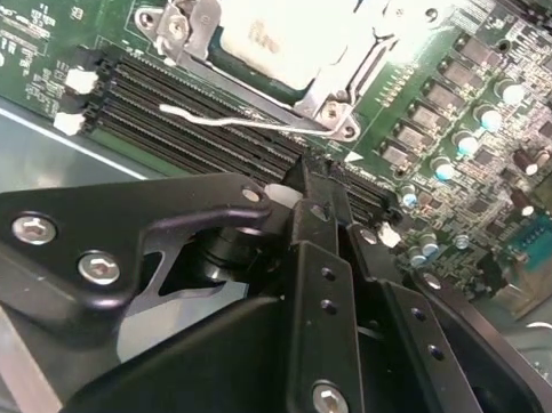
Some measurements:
What's the range from the camera to the spot at pixel (x=101, y=233)?
3.0 inches
Depth estimate for the spot at pixel (x=376, y=257), please.
4.5 inches
Looking at this photo, is the spot at pixel (x=399, y=388) or the spot at pixel (x=302, y=77) farther from where the picture was taken?
The spot at pixel (x=302, y=77)
Can you tell how far the spot at pixel (x=476, y=37) is from the camera?
6.8 inches
I want to know how far the spot at pixel (x=277, y=137) is from the camera.
7.8 inches
